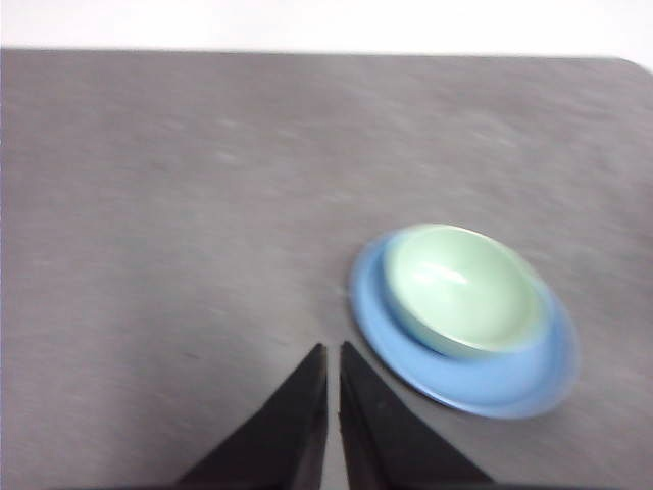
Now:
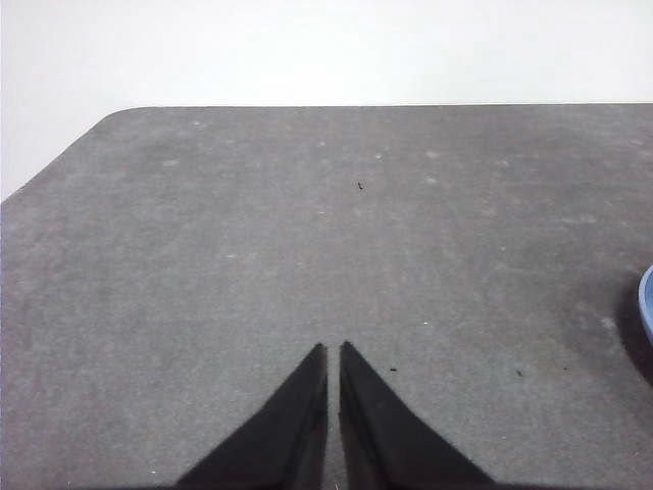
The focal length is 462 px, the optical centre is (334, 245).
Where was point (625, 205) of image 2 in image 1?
[374, 179]
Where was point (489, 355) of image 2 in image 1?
[262, 333]
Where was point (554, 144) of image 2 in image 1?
[332, 109]
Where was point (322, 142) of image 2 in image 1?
[117, 106]
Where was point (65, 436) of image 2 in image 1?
out of view
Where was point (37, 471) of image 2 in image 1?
out of view
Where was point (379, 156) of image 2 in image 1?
[177, 126]
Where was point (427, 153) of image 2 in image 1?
[223, 122]
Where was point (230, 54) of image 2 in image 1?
out of view
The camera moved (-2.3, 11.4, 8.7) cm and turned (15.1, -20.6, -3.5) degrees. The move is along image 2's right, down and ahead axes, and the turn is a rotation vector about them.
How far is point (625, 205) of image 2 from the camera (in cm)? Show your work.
Same point in image 1: (374, 179)
Lens distortion: small
Corrected for the turn = (374, 179) rotated by (-15.1, 20.6, 3.5) degrees = (556, 311)
Shift in y = 311 − 205 = 106 px
Pixels from centre = 311 − 245 = 66 px
Depth = (focal length × move down − pixels from centre × move ahead) ÷ shift = (462 × 11.4 − 66 × 8.7) ÷ 106 = (5266.8 − 574.2) ÷ 106 = 4692.6 ÷ 106 = 44.3 cm
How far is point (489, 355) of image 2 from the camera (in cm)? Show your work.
Same point in image 1: (262, 333)
Lens distortion: small
Corrected for the turn = (262, 333) rotated by (-15.1, 20.6, 3.5) degrees = (422, 472)
Shift in y = 472 − 355 = 117 px
Pixels from centre = 472 − 245 = 227 px
Depth = (focal length × move down − pixels from centre × move ahead) ÷ shift = (462 × 11.4 − 227 × 8.7) ÷ 117 = (5266.8 − 1974.9) ÷ 117 = 3291.9 ÷ 117 = 28.1 cm
